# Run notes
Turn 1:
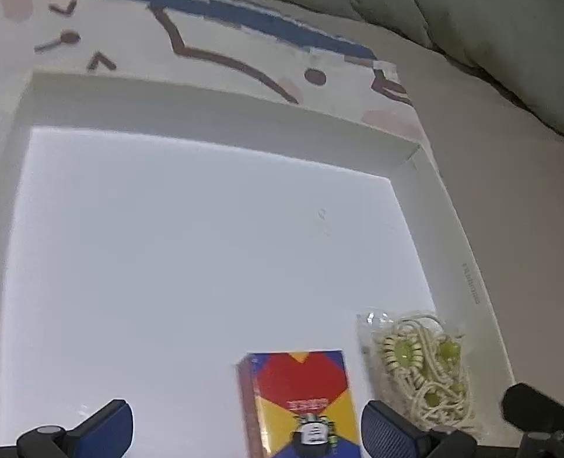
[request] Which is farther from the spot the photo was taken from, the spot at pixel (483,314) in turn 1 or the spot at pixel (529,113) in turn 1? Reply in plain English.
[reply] As for the spot at pixel (483,314) in turn 1 and the spot at pixel (529,113) in turn 1, the farther away is the spot at pixel (529,113) in turn 1.
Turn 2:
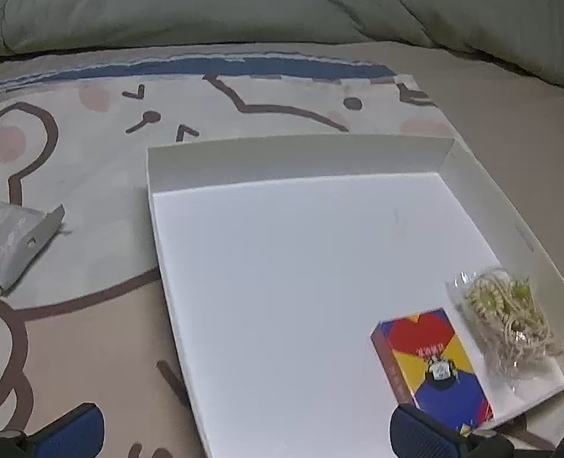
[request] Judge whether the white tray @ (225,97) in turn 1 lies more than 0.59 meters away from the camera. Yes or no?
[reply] no
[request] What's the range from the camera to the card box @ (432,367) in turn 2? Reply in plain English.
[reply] The range from the camera to the card box @ (432,367) in turn 2 is 0.272 meters.
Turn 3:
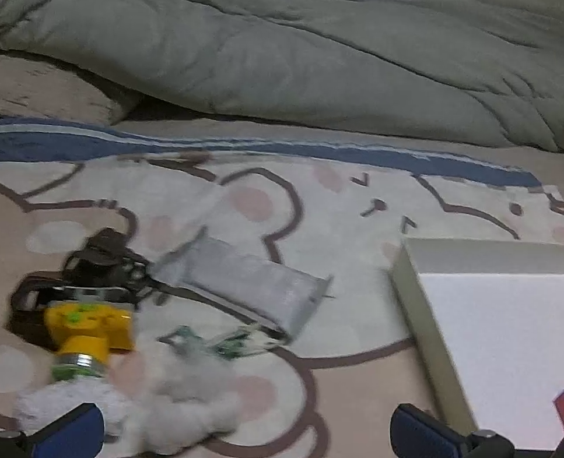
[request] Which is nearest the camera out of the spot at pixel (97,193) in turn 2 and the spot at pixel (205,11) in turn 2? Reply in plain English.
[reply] Of the spot at pixel (97,193) in turn 2 and the spot at pixel (205,11) in turn 2, nearest the camera position is the spot at pixel (97,193) in turn 2.
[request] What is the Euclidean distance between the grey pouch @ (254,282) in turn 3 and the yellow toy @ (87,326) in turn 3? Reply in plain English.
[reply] From the grey pouch @ (254,282) in turn 3 to the yellow toy @ (87,326) in turn 3 it is 0.152 meters.
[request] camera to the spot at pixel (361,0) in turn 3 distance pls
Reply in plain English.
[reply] From the look of it, the spot at pixel (361,0) in turn 3 is 0.897 meters from the camera.
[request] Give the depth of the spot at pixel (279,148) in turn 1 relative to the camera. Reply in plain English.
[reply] The spot at pixel (279,148) in turn 1 appears at a camera distance of 0.343 meters.
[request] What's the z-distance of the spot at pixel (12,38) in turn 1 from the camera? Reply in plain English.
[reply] Relative to the camera, the spot at pixel (12,38) in turn 1 sits at a depth of 0.285 meters.
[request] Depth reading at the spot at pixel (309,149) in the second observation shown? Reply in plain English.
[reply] The spot at pixel (309,149) in the second observation shown is at a depth of 0.393 meters.
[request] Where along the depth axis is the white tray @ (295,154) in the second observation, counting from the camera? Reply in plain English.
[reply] Relative to the camera, the white tray @ (295,154) in the second observation sits at a depth of 0.391 meters.
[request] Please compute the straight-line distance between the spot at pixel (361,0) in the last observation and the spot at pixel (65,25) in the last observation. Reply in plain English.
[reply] The distance of the spot at pixel (361,0) in the last observation from the spot at pixel (65,25) in the last observation is about 0.654 meters.
